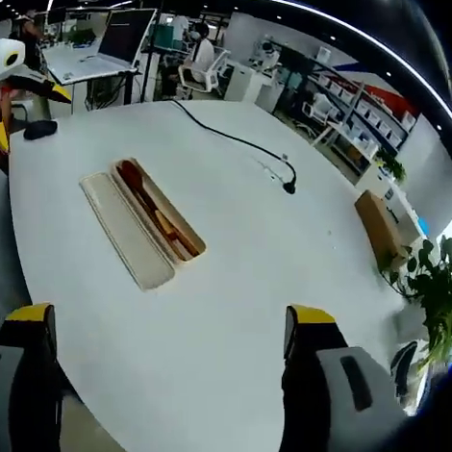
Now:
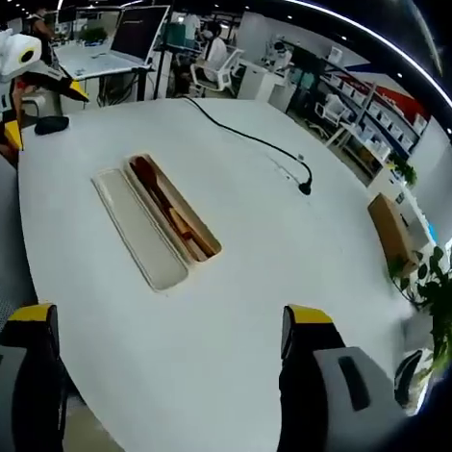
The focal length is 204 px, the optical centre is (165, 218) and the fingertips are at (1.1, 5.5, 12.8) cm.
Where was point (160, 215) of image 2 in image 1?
[146, 217]
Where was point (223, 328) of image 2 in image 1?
[211, 325]
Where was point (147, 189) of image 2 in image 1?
[133, 193]
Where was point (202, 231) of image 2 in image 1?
[187, 232]
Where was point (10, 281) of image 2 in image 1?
[3, 285]
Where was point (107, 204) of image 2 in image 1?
[95, 207]
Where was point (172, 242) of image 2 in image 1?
[158, 243]
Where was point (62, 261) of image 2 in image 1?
[54, 263]
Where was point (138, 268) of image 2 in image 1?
[126, 268]
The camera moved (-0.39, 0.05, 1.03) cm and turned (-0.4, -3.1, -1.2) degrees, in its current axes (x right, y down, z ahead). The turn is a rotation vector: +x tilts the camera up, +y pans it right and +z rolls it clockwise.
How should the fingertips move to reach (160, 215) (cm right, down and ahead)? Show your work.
Same point in image 1: (146, 217)
Lens distortion: small
Without the rotation = (146, 217) rotated by (0.4, 3.1, 1.2) degrees = (157, 215)
Parallax in x = 157 − 160 = -3 px, too small to triangulate
Estimated depth ≈ 31.5 cm
Right of the camera = (x − centre x) × depth / focal length = (160 − 165) × 31.5 / 204 = -0.8 cm
Down from the camera = (y − centre y) × depth / focal length = (215 − 218) × 31.5 / 204 = -0.5 cm
Offset = (right, down, depth) − fingertips = (-0.8, -0.5, 31.5) − (1.1, 5.5, 12.8) = (-1.9, -6.0, 18.7) cm
If I closed now, would that point be between the fingertips? no
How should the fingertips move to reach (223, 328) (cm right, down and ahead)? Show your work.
Same point in image 1: (211, 325)
Lens distortion: too large to triangulate
Estimated depth ≈ 23.1 cm
Right of the camera ≈ 7.6 cm
Down from the camera ≈ 14.4 cm
Offset = (right, down, depth) − fingertips = (7.6, 14.4, 23.1) − (1.1, 5.5, 12.8) = (6.5, 8.9, 10.3) cm
If I closed now, would that point be between the fingertips? no
